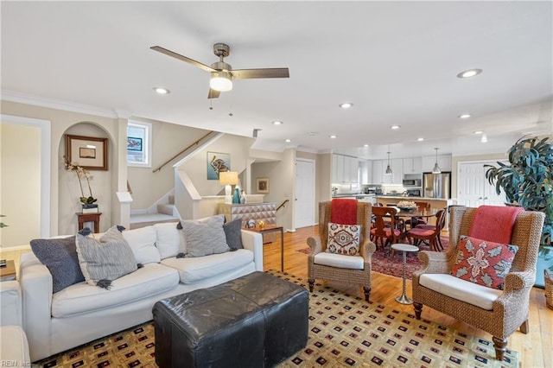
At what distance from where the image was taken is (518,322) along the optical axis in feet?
6.69

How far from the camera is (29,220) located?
465 centimetres

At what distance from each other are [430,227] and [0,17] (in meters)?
6.19

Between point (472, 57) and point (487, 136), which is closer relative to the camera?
point (472, 57)

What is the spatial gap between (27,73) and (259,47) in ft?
8.07

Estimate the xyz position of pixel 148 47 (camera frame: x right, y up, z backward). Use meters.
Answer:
(-1.03, 1.10, -2.09)

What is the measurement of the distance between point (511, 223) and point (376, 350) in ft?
5.62

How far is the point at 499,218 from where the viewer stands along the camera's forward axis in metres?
2.48

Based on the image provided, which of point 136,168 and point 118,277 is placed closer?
point 118,277

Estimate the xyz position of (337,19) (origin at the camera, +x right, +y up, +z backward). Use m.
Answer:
(0.40, 1.09, -1.71)

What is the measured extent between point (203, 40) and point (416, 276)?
2.82 m

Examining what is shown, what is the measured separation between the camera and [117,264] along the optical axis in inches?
92.7

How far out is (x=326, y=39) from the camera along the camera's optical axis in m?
1.95

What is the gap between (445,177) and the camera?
327 inches

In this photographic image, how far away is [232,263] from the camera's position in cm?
298

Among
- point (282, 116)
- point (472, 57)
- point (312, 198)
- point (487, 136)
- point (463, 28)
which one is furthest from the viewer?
point (312, 198)

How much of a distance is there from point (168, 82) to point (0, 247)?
347 cm

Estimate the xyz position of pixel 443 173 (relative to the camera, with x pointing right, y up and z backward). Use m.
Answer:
(5.39, 0.35, -8.37)

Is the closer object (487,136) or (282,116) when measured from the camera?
(282,116)

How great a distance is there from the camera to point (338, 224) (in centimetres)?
347

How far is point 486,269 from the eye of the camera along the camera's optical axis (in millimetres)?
2305

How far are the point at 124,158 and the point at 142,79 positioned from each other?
183 centimetres

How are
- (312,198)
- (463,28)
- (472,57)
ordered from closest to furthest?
(463,28), (472,57), (312,198)
